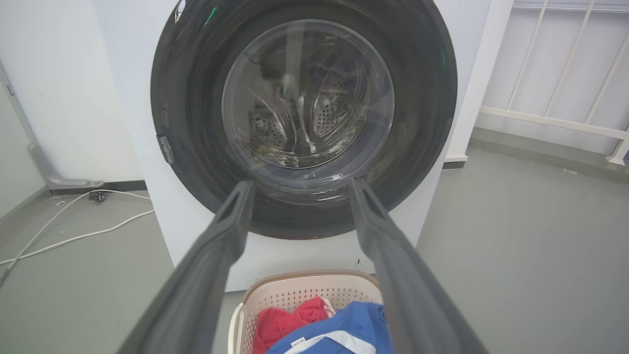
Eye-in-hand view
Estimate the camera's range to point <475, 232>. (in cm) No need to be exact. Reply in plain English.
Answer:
The z-distance from the camera to point <475, 232> is 87 cm.
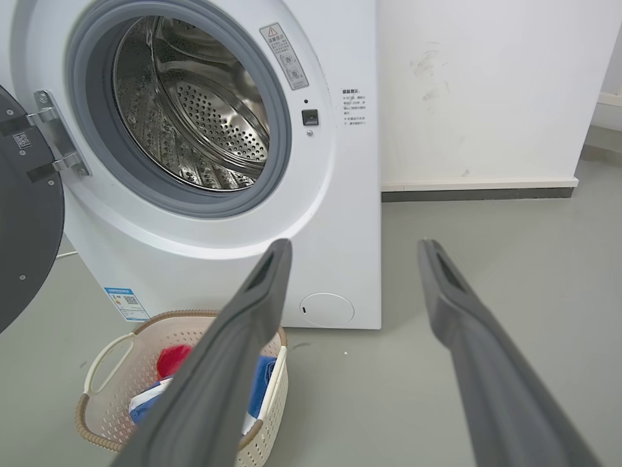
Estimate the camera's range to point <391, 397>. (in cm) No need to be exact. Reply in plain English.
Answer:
The z-distance from the camera to point <391, 397> is 60 cm.
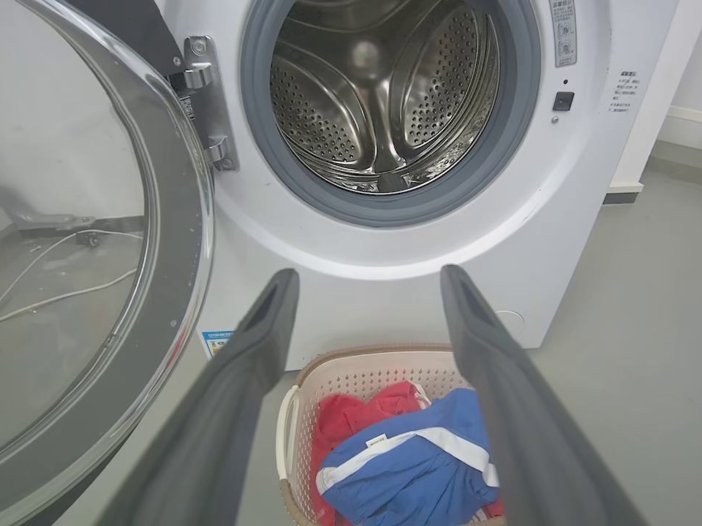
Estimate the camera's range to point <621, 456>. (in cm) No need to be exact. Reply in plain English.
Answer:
The z-distance from the camera to point <621, 456> is 52 cm.
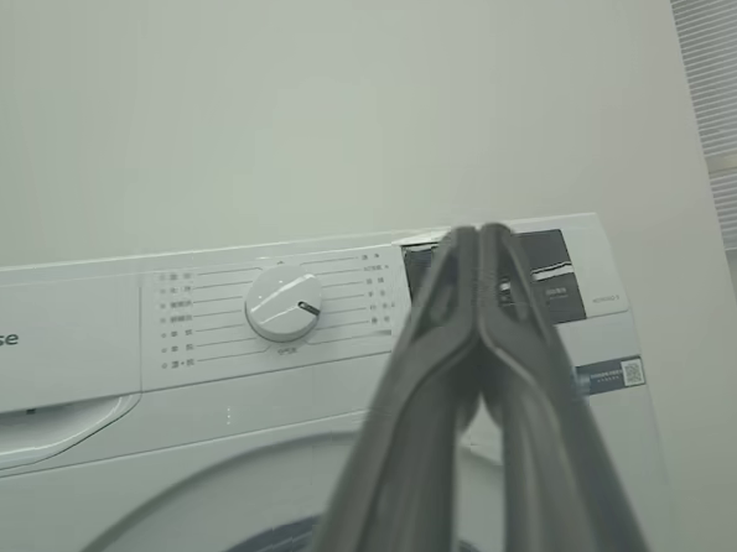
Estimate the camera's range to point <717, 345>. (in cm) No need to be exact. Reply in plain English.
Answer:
The z-distance from the camera to point <717, 345> is 117 cm.
